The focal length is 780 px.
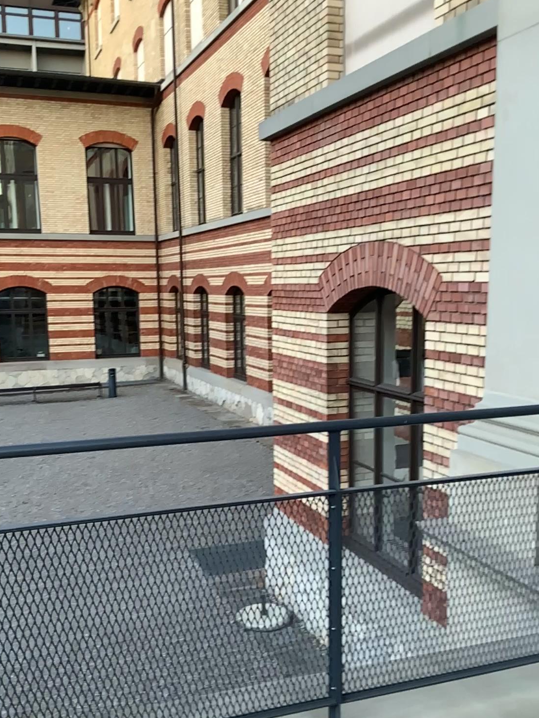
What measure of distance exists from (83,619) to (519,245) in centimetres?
345

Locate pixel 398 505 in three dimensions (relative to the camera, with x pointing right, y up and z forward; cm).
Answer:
(41, -46, 243)

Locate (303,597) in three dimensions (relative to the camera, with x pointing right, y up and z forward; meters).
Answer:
(0.10, -0.72, 2.32)

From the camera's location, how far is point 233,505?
87.2 inches

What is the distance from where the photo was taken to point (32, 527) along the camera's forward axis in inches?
79.1

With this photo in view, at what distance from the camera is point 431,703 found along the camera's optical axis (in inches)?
102

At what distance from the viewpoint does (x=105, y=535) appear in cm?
209

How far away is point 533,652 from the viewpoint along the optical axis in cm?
271

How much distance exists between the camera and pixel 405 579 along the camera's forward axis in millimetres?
2451

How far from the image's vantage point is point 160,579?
216 cm

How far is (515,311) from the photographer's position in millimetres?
4625

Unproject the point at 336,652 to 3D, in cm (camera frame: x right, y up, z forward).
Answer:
(21, -91, 236)

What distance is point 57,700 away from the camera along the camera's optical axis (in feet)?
6.86
